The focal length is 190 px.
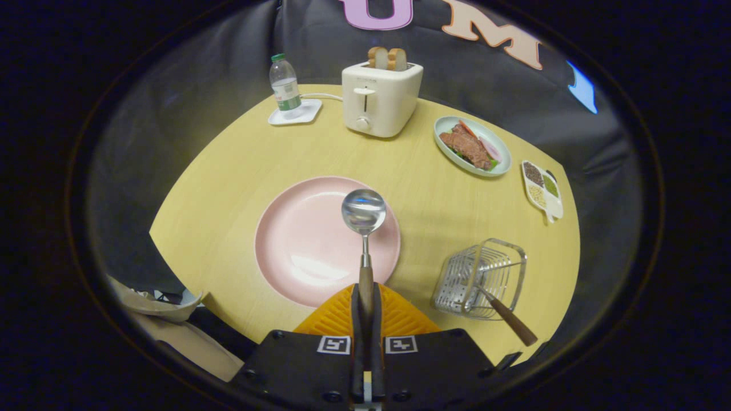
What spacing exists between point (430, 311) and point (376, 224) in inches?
7.14

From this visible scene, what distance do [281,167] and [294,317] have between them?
30.6 cm

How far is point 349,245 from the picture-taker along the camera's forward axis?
26.1 cm

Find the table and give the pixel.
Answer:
(228, 188)

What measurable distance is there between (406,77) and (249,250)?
0.431 m

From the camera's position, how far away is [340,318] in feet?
0.292

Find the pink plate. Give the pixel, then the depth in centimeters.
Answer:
(297, 240), 26.1 centimeters

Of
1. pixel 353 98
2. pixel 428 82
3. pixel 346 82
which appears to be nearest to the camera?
pixel 346 82

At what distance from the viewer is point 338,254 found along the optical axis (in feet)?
0.839

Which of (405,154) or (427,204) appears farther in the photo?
(405,154)

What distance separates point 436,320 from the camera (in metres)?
0.217

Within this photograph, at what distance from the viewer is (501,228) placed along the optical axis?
287mm

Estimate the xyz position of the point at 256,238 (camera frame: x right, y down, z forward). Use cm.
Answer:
(-16.2, 4.2, 23.1)

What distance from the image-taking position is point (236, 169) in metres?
0.326

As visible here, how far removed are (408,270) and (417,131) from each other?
0.352 metres

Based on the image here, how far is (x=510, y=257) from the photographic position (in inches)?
10.21

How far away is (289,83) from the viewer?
0.298 m

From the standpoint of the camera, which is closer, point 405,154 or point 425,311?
point 425,311

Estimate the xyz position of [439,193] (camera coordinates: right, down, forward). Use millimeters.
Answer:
(124, -39, 315)
